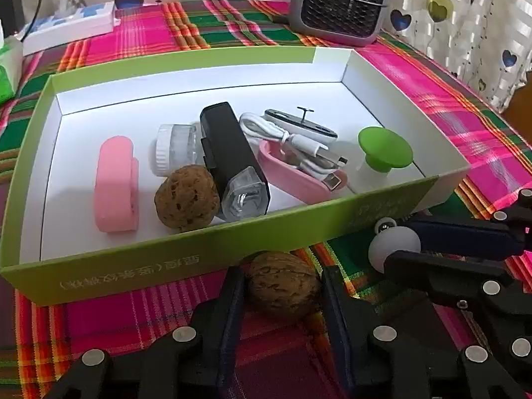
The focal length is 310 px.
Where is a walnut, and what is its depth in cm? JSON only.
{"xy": [282, 287], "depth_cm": 10.7}
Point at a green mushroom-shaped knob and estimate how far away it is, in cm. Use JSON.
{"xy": [384, 148], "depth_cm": 16.0}
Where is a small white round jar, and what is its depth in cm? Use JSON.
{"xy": [176, 155], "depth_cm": 14.3}
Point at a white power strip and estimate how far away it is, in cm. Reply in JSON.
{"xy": [69, 26], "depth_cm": 25.6}
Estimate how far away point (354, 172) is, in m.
0.19
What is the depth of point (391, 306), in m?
0.13
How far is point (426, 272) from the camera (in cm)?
11.3
